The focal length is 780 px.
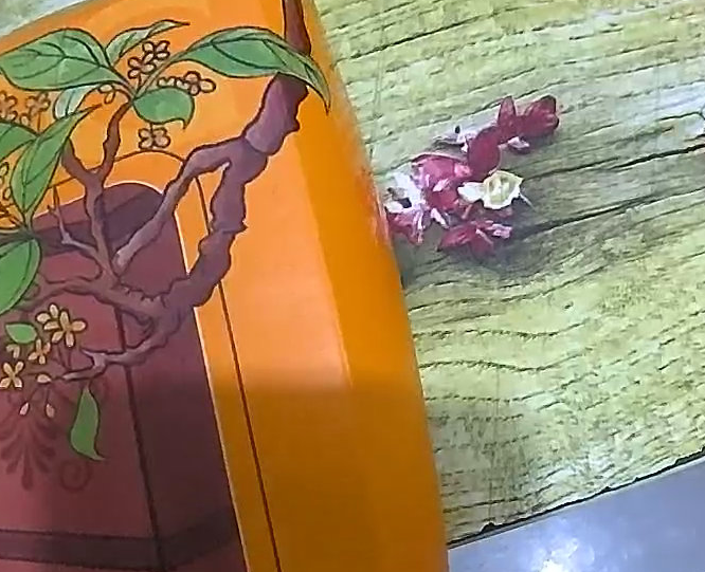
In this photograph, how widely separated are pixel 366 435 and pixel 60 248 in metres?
0.06

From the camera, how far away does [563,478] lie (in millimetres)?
153

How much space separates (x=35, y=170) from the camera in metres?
0.13

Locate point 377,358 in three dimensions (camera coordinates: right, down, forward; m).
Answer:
(0.004, 0.011, 0.118)

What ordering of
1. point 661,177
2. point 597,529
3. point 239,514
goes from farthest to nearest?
1. point 661,177
2. point 597,529
3. point 239,514

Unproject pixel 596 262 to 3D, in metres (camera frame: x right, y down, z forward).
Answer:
(0.053, -0.006, 0.166)

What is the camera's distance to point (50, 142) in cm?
12.8

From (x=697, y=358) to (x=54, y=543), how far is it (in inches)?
5.11

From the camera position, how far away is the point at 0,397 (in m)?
0.12

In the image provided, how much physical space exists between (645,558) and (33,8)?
0.22m

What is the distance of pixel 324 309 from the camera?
0.376 ft

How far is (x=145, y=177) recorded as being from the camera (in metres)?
0.12

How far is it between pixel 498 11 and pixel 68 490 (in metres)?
0.15

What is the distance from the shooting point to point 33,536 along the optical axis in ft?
0.38

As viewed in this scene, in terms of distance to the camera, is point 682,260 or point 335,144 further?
point 682,260

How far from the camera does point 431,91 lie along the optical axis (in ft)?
0.60

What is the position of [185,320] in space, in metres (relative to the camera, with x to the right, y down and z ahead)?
(-0.025, 0.005, 0.117)

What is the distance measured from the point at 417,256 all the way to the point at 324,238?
0.06 m

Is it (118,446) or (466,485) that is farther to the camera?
(466,485)

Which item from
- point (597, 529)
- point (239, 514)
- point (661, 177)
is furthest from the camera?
point (661, 177)

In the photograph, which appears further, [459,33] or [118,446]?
[459,33]

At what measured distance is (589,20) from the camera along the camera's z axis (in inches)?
7.26
